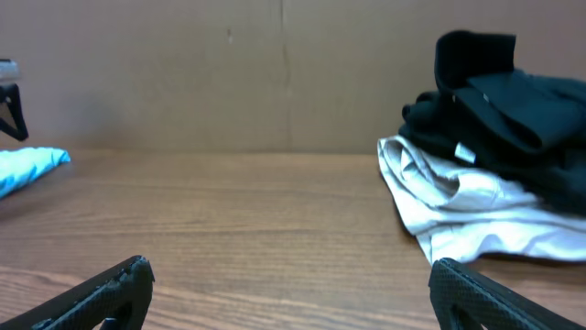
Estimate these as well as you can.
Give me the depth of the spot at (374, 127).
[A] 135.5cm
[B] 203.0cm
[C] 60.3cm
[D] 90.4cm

C

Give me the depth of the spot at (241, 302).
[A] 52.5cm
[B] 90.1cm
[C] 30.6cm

C

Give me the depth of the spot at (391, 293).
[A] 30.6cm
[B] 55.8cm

A

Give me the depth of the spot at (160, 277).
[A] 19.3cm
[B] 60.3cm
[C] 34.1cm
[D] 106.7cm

C

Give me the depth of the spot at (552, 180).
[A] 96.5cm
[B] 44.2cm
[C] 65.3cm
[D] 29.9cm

D

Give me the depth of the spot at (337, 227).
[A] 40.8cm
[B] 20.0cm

A

